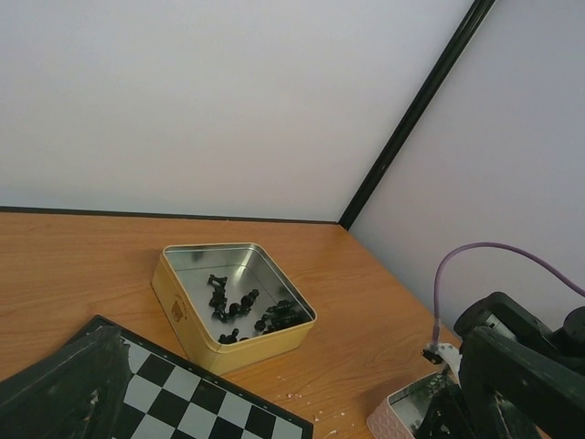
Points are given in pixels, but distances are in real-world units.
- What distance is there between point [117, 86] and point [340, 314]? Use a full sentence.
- In the real scene, point [117, 86] and point [340, 314] are separated by 52.2 cm, point to point.
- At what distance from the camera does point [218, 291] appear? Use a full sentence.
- Point [218, 291] sits 53.3 cm from the camera.
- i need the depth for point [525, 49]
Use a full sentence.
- The distance from the camera to point [525, 49] is 76.5 cm.
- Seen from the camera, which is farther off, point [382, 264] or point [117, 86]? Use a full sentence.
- Comparing point [382, 264] with point [117, 86], the object at greater depth is point [382, 264].
